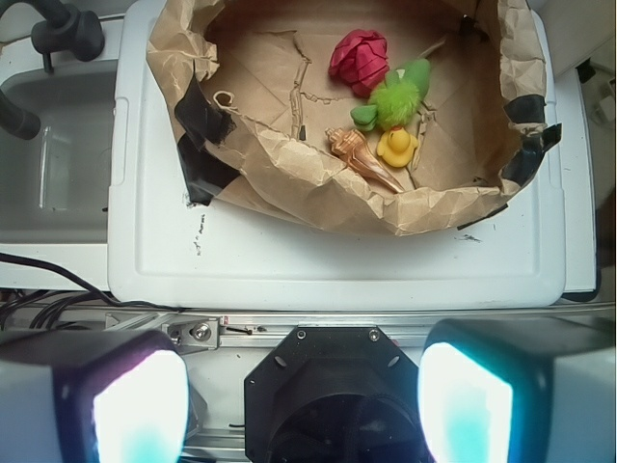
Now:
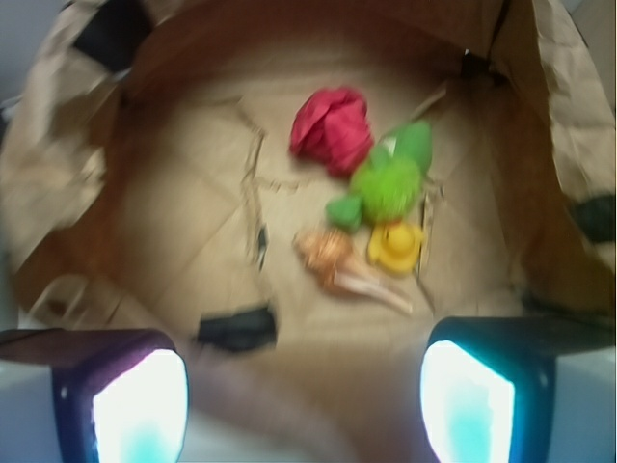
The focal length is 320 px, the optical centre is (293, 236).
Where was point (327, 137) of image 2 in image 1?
[357, 61]
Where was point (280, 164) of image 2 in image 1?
[319, 84]
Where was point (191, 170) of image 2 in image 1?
[253, 81]
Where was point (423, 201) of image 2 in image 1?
[420, 120]
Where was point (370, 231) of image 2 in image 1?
[380, 136]
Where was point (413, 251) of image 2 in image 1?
[408, 150]
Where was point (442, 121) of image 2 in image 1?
[440, 65]
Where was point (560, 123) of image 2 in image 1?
[506, 56]
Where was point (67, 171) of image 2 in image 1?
[200, 50]
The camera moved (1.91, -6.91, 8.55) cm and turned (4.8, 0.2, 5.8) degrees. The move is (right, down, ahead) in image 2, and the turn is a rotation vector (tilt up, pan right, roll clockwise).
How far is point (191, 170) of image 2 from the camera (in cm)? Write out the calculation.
In image 1: (253, 81)
Lens distortion: small
Without the rotation = (253, 81) rotated by (-4.8, -0.2, -5.8) degrees = (240, 117)
Disparity in y = 117 - 170 = -53 px
Pixels from centre = 117 - 236 = -119 px
Depth = (focal length × move down - pixels from centre × move ahead) / disparity = (320 × (-6.91) - (-119) × 8.55) / (-53) = (-2211.2 - (-1017.45)) / (-53) = -1193.75 / (-53) = 22.5 cm
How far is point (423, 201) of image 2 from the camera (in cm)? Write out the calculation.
In image 1: (420, 120)
Lens distortion: small
Without the rotation = (420, 120) rotated by (-4.8, -0.2, -5.8) degrees = (405, 138)
Disparity in y = 138 - 201 = -63 px
Pixels from centre = 138 - 236 = -98 px
Depth = (focal length × move down - pixels from centre × move ahead) / disparity = (320 × (-6.91) - (-98) × 8.55) / (-63) = (-2211.2 - (-837.9)) / (-63) = -1373.3 / (-63) = 21.8 cm
